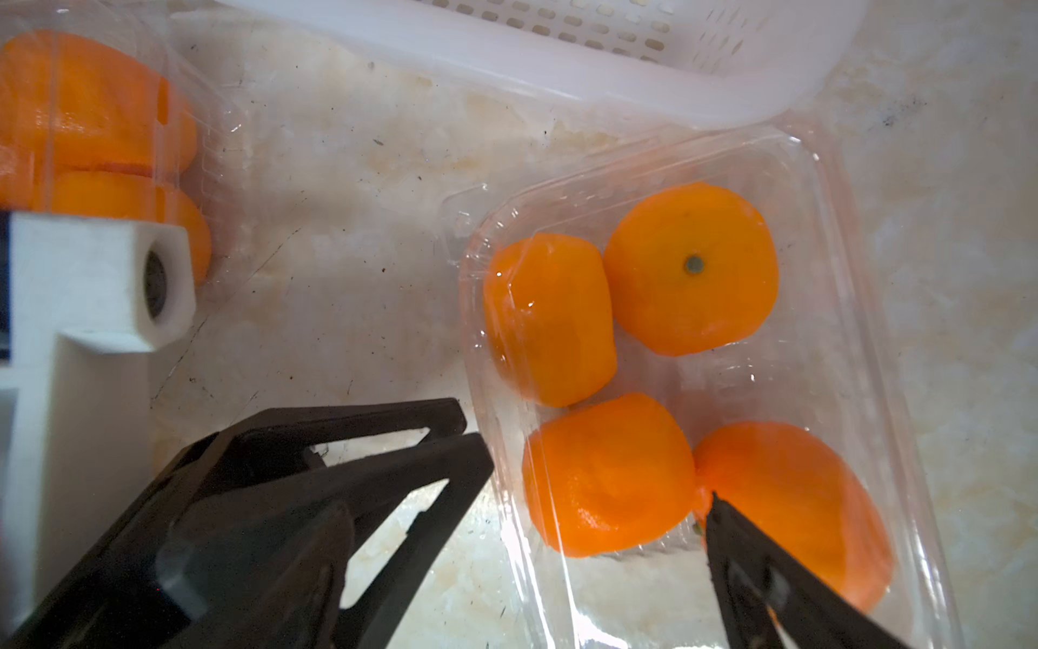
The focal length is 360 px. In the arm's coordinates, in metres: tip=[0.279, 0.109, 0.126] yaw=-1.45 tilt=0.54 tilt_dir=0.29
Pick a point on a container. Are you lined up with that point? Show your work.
Container: at (812, 375)
Where the gripper would land: (539, 448)
Offset right in the image ~ 0.149 m
Offset up in the image ~ 0.030 m
Image right, in the arm's axes = (cos(yaw), sin(yaw)) = (cos(-1.45), sin(-1.45)) = (0.121, -0.993)
Image up, in the arm's axes = (-sin(yaw), cos(yaw)) = (0.993, 0.121)
Move = offset right * image right + offset up * image up = 0.149 * (0.121, -0.993) + 0.030 * (0.993, 0.121) = (0.048, -0.144) m
Target = tip + move = (0.279, 0.109) + (0.048, -0.144) = (0.327, -0.035) m
Length of the move = sqrt(0.048**2 + (-0.144)**2) = 0.152 m
Lined up (within 0.02 m)? 0.152 >= 0.02, so no
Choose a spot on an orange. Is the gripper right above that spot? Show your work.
Orange: at (690, 251)
Where the gripper would land: (539, 448)
Offset right in the image ~ 0.065 m
Offset up in the image ~ 0.083 m
Image right, in the arm's axes = (cos(yaw), sin(yaw)) = (cos(-1.45), sin(-1.45)) = (0.121, -0.993)
Image up, in the arm's axes = (-sin(yaw), cos(yaw)) = (0.993, 0.121)
Move = offset right * image right + offset up * image up = 0.065 * (0.121, -0.993) + 0.083 * (0.993, 0.121) = (0.090, -0.055) m
Target = tip + move = (0.279, 0.109) + (0.090, -0.055) = (0.369, 0.054) m
Length of the move = sqrt(0.090**2 + (-0.055)**2) = 0.105 m
Lined up (within 0.02 m)? 0.105 >= 0.02, so no
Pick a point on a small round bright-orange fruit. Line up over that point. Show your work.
Small round bright-orange fruit: at (545, 287)
Where the gripper would land: (539, 448)
Offset right in the image ~ 0.003 m
Offset up in the image ~ 0.069 m
Image right, in the arm's axes = (cos(yaw), sin(yaw)) = (cos(-1.45), sin(-1.45)) = (0.121, -0.993)
Image up, in the arm's axes = (-sin(yaw), cos(yaw)) = (0.993, 0.121)
Move = offset right * image right + offset up * image up = 0.003 * (0.121, -0.993) + 0.069 * (0.993, 0.121) = (0.069, 0.005) m
Target = tip + move = (0.279, 0.109) + (0.069, 0.005) = (0.348, 0.114) m
Length of the move = sqrt(0.069**2 + 0.005**2) = 0.069 m
Lined up before moving (within 0.02 m)? 0.069 >= 0.02, so no
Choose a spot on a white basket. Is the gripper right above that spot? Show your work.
White basket: at (654, 39)
Where the gripper would land: (539, 448)
Offset right in the image ~ 0.064 m
Offset up in the image ~ 0.210 m
Image right, in the arm's axes = (cos(yaw), sin(yaw)) = (cos(-1.45), sin(-1.45)) = (0.121, -0.993)
Image up, in the arm's axes = (-sin(yaw), cos(yaw)) = (0.993, 0.121)
Move = offset right * image right + offset up * image up = 0.064 * (0.121, -0.993) + 0.210 * (0.993, 0.121) = (0.216, -0.038) m
Target = tip + move = (0.279, 0.109) + (0.216, -0.038) = (0.495, 0.071) m
Length of the move = sqrt(0.216**2 + (-0.038)**2) = 0.219 m
Lined up (within 0.02 m)? 0.219 >= 0.02, so no
